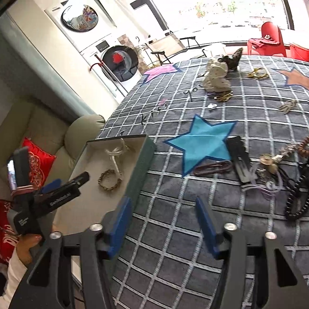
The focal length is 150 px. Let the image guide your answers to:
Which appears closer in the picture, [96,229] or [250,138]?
[96,229]

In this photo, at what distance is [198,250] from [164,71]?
553mm

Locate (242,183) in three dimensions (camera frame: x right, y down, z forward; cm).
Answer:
(11.7, 3.8, 16.7)

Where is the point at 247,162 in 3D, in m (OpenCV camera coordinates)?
(0.131, 0.010, 0.175)

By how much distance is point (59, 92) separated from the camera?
768mm

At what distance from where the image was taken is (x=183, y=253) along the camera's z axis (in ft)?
0.502

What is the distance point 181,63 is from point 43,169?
0.980 metres

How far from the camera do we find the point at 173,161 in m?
0.241

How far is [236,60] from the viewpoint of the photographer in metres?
0.278

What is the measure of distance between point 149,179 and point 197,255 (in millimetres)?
144

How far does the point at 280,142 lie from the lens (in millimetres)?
163

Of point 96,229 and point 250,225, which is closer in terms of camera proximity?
point 96,229

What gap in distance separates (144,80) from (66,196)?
495 mm

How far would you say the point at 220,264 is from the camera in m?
0.123

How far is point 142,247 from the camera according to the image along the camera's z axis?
180mm

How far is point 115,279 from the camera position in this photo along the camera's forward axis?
6.41 inches

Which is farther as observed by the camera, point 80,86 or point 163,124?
point 80,86
